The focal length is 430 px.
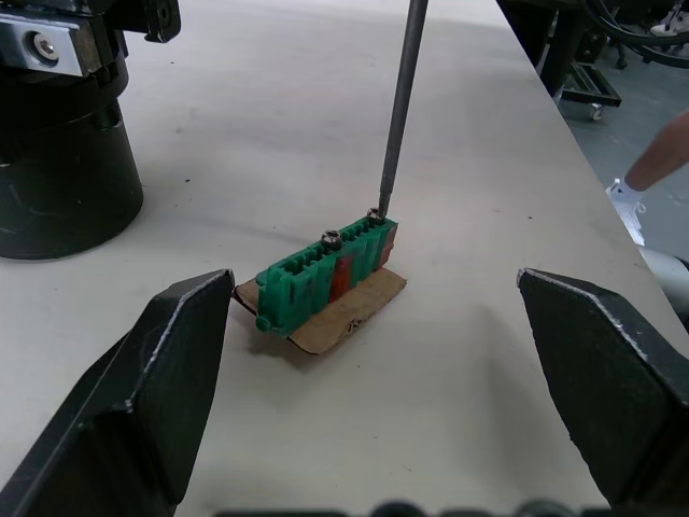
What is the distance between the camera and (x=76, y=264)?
119 millimetres

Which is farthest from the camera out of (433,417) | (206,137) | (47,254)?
(206,137)

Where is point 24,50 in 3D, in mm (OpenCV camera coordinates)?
(-63, -41, 83)

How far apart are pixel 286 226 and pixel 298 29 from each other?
0.215 metres

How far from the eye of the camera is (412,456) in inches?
3.41

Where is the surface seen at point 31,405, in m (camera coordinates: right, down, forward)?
(-0.065, 0.031, 0.088)

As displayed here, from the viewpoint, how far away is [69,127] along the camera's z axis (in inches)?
4.08

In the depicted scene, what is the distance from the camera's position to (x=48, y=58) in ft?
0.280

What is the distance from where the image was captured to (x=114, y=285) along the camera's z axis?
0.374 feet

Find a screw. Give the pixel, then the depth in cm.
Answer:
(376, 215), 11.7 cm

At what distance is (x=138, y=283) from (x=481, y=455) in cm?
9.5

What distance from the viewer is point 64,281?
114mm

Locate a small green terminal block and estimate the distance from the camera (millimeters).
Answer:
(324, 273), 100 millimeters

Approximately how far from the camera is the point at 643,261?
0.446ft

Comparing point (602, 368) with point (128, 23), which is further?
point (128, 23)

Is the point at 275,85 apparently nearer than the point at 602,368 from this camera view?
No

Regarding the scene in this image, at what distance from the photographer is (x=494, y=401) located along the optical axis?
0.319 feet

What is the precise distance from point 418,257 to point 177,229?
0.075 metres

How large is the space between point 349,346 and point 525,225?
8.1 cm
